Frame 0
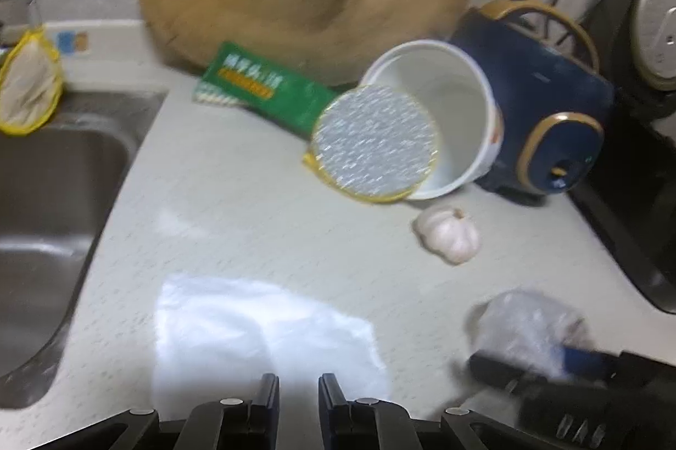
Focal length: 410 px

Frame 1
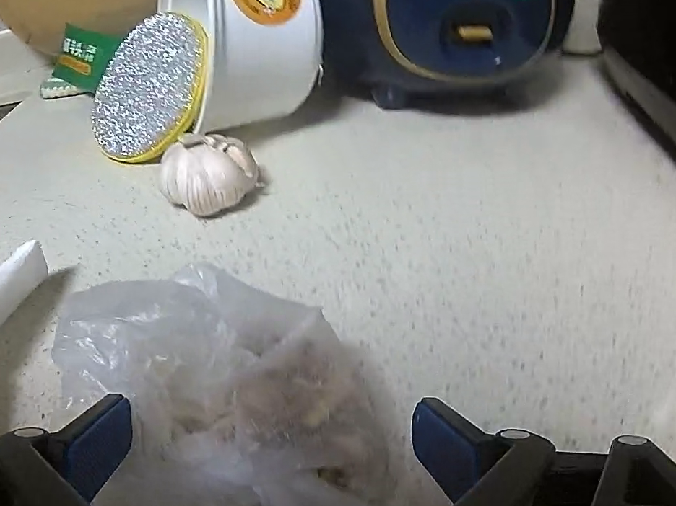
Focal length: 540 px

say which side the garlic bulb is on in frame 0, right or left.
right
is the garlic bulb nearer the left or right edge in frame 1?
left
